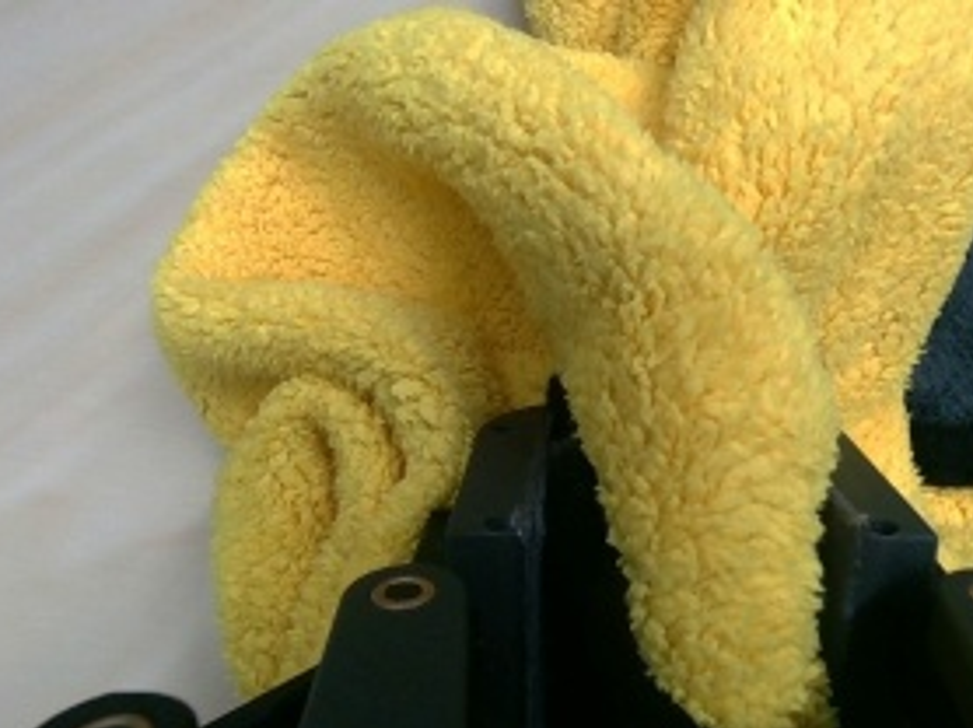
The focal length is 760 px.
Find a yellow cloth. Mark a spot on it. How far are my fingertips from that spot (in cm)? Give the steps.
Where the fingertips would meet: at (652, 470), depth ≈ 11.4 cm
Yellow cloth: at (645, 201), depth ≈ 7.6 cm
Ahead = object depth − fingertip depth = 7.6 − 11.4 = -3.8 cm
Right of the fingertips ≈ -0.4 cm
Down from the fingertips ≈ -2.9 cm
Distance = √(ahead² + right² + down²) = √((-3.8)² + (-0.4)² + (-2.9)²) = 4.8 cm
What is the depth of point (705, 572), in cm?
7.6
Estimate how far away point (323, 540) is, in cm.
9.6
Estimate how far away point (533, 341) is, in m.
0.101
